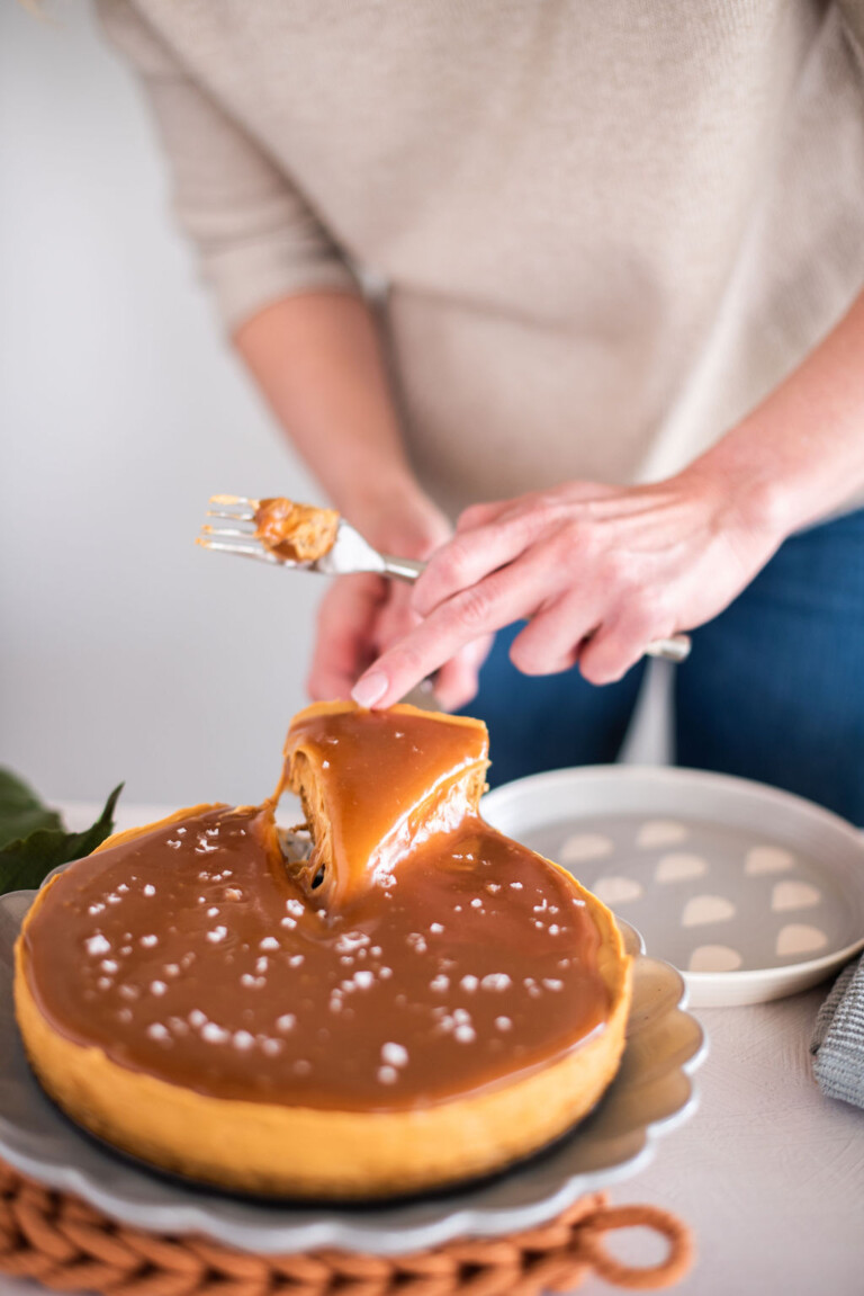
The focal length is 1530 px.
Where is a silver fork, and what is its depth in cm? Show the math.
Position in the image: (344, 557)
Edge pixels: (208, 515), (686, 651)
Span in pixels = √((686 - 208)² + (651 - 515)²) = 497 px
Actual span ≈ 20.9 cm
Depth = focal length · actual span / span in pixels = 1530 · 20.9 / 497 = 64.3 cm
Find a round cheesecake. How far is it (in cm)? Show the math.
Position in the image: (326, 979)
Edge pixels: (16, 999), (627, 958)
Span in pixels = √((627 - 16)² + (999 - 958)²) = 612 px
Actual span ≈ 18.2 cm
Depth = focal length · actual span / span in pixels = 1530 · 18.2 / 612 = 45.5 cm
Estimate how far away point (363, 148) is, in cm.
74.8
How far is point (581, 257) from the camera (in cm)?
73.1
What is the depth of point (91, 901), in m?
0.479
